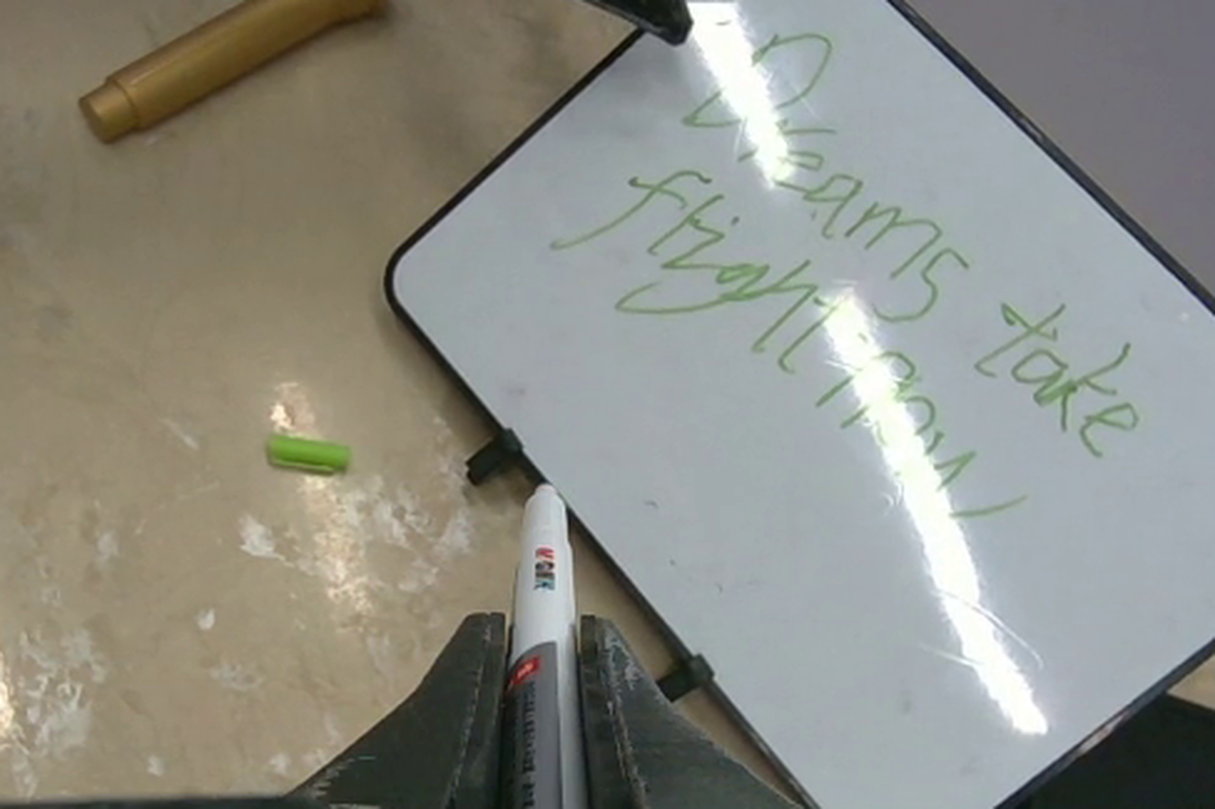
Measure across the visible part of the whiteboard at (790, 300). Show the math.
True span ≈ 41.4 cm
Endpoints: (588, 77), (1150, 696)
Span in the image = sqrt((1150 - 588)^2 + (696 - 77)^2) = 836 px
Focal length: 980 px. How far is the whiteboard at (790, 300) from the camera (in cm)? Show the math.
Distance from the camera = focal length * true span / span in the image = 980 * 41.4 / 836 = 48.5 cm
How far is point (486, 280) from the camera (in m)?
0.524
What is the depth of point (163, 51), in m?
0.559
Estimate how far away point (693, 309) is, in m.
0.501
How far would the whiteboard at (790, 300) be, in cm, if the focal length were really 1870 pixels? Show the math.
Distance from the camera = focal length * true span / span in the image = 1870 * 41.4 / 836 = 92.6 cm
